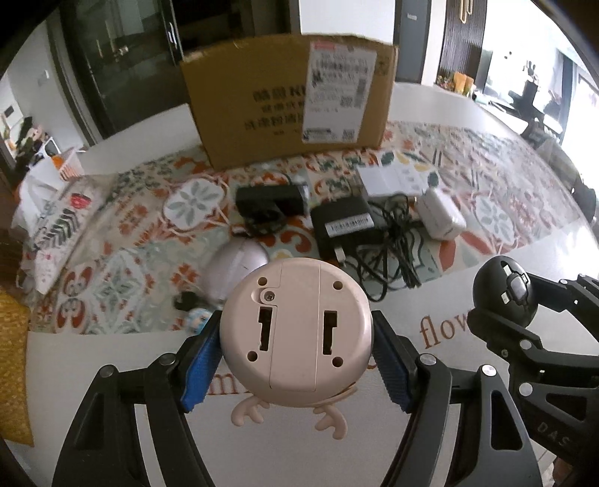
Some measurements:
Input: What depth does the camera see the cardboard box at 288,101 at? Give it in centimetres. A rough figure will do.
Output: 21 cm or so.
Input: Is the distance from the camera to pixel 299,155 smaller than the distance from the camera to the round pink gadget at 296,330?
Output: no
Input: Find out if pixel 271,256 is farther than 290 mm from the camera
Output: no
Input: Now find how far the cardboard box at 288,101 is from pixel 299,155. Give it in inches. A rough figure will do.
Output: About 3 in.
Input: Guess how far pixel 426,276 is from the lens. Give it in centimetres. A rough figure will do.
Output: Roughly 18 cm.
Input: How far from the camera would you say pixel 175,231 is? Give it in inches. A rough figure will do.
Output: Roughly 9 in.
